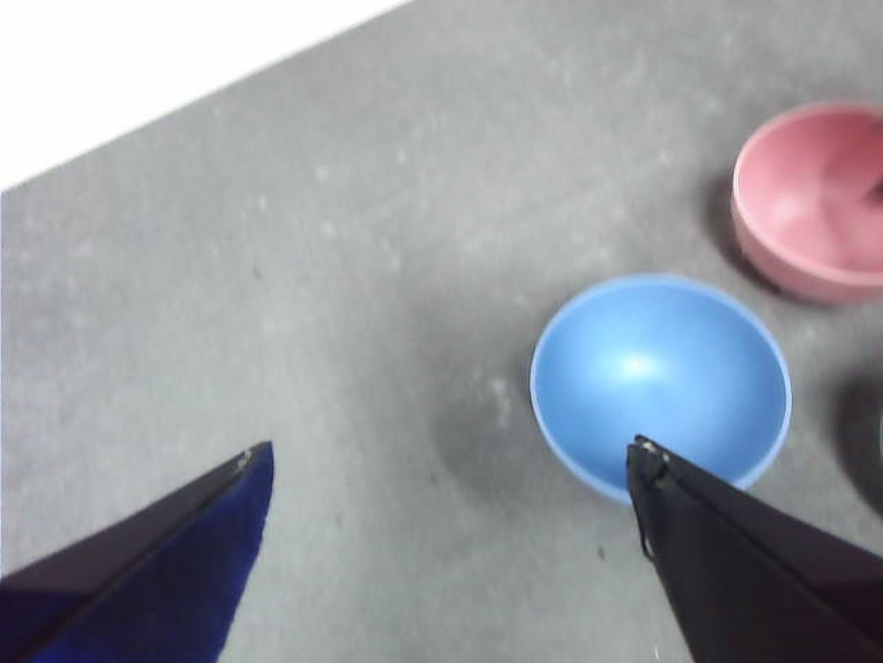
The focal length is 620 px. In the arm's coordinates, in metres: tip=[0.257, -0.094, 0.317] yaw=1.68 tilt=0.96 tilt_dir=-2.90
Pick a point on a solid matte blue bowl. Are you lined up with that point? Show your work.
Solid matte blue bowl: pixel (660, 381)
Spot straight below the gripper: (554, 654)
Gap right in the image ≈ 0.093 m
Gap up in the image ≈ 0.168 m
Image right, in the arm's axes = (cos(yaw), sin(yaw)) = (cos(1.68), sin(1.68)) = (-0.109, 0.994)
Image up, in the arm's axes = (-sin(yaw), cos(yaw)) = (-0.994, -0.109)
Move = gap right × image right + gap up × image up = 0.093 × (-0.109, 0.994) + 0.168 × (-0.994, -0.109) = (-0.177, 0.074) m
Target = tip + move = (0.257, -0.094) + (-0.177, 0.074) = (0.080, -0.020) m
Length of the move = √((-0.177)² + 0.074²) = 0.192 m
Lined up (within 0.02 m)? 0.192 ≥ 0.02, so no
